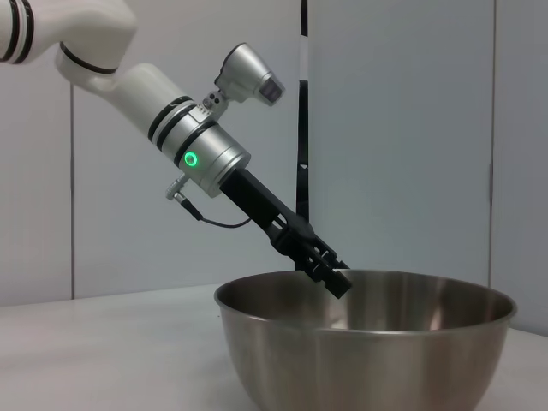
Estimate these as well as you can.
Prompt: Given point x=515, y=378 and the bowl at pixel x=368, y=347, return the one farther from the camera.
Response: point x=515, y=378

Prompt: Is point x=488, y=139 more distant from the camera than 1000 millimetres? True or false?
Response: false

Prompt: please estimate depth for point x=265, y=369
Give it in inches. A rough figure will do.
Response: 14 inches

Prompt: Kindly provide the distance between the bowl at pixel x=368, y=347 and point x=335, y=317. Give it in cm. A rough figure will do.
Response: 19 centimetres

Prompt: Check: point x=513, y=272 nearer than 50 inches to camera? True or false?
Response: true

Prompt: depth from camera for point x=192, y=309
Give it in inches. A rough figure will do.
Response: 29 inches

